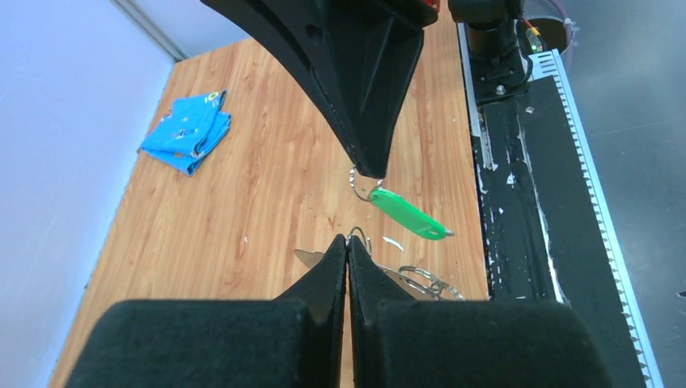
[request] The green key at (409, 214) is how far from the spot at (322, 276)? Measure in centimeters. A rough figure will do. Just the number.
[reply] 10
[request] The spot at (25, 194) is how far from the spot at (238, 116)? Measure in centimeters. A rough figure will do. Just the number.
[reply] 39
[request] The spot at (408, 247) is how far from the spot at (211, 251)? Measure in centimeters. A rough figure will do. Just the number.
[reply] 33
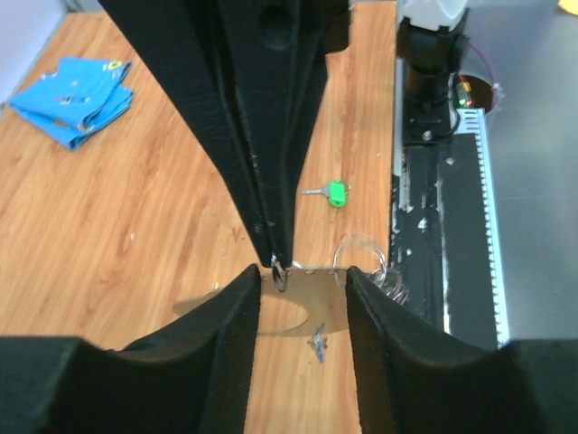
[request] The spot at (13, 133) is how far from the folded light-blue cloth at (72, 89)? Measure in centimeters. A rough figure will do. Just the number.
[reply] 13
[request] The spot at (55, 103) is how far from the green-headed key at (331, 192)? Measure in centimeters. A rough figure will do. Just the number.
[reply] 52
[request] The spot at (426, 220) is how far from the spot at (442, 22)? Measure in centimeters. A rough figure will do. Just the number.
[reply] 24
